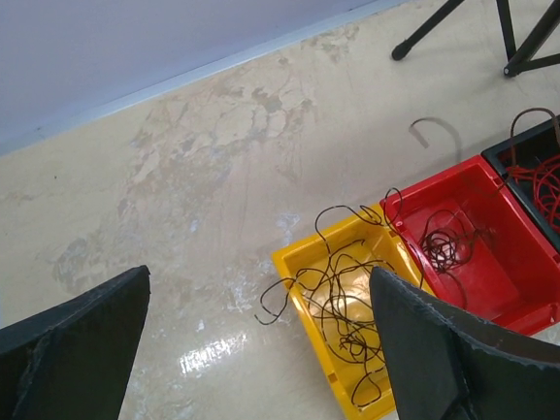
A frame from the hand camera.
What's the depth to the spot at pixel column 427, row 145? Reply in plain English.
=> I'd say 482 mm.
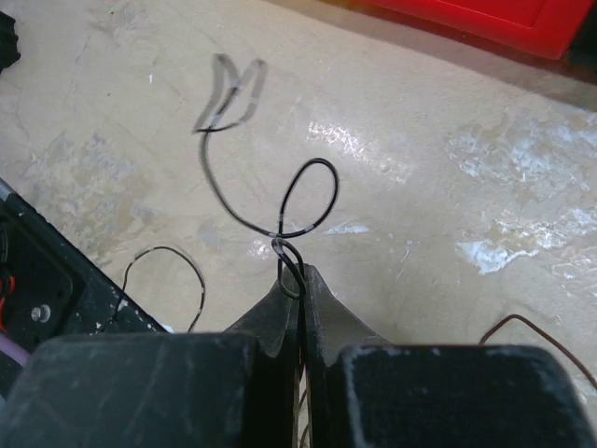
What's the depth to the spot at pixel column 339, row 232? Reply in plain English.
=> I'd say 205 mm.
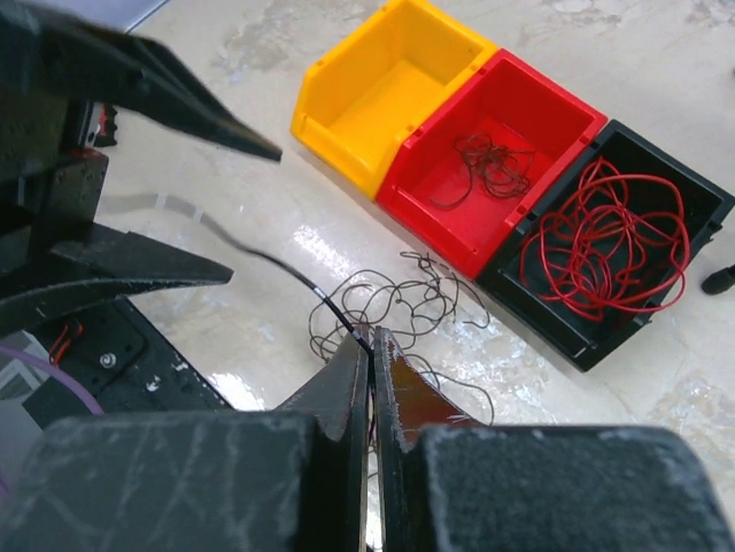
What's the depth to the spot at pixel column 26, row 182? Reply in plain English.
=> I'd say 188 mm.
